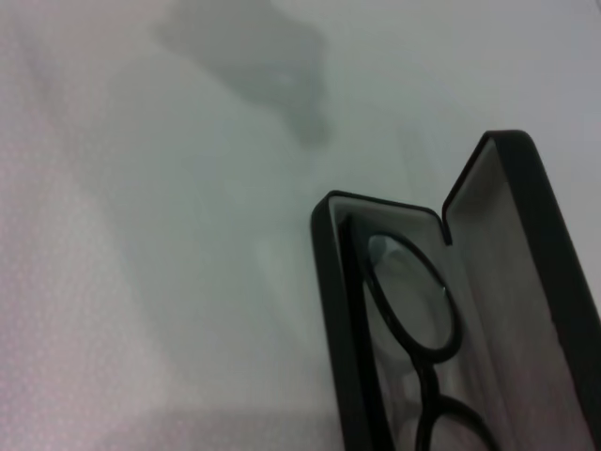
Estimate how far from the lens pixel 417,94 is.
Close to 32.0 centimeters.
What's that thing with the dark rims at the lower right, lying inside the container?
A pair of glasses
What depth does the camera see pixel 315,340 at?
Roughly 21.7 centimeters.
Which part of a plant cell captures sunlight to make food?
The chloroplast
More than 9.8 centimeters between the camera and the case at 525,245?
yes
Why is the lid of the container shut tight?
It isn't shut; the lid is open.
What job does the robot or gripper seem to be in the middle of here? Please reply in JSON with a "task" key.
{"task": "handling eyeglasses in an open case, perhaps taking them out or putting them away"}
